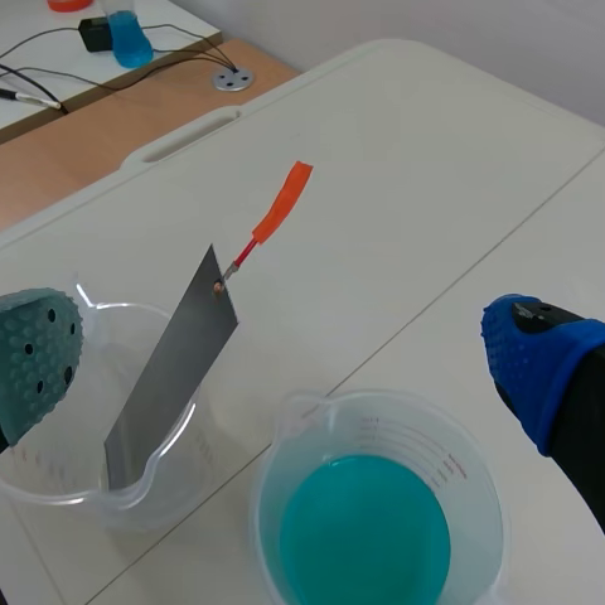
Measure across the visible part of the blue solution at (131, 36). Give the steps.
Real size ~ 6.0 cm
Opposite edges: (112, 46), (142, 31)
Size in the image = sqrt((142 - 112)**2 + (46 - 31)**2) = 34 px
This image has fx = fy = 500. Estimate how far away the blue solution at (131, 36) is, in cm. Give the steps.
Depth = focal length * real size / size in the image = 500 * 6.0 / 34 = 88.2 cm
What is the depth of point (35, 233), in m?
0.370
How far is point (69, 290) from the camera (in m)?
0.343
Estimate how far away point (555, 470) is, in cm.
26.9
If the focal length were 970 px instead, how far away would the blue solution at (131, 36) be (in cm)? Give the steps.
Depth = focal length * real size / size in the image = 970 * 6.0 / 34 = 171.2 cm
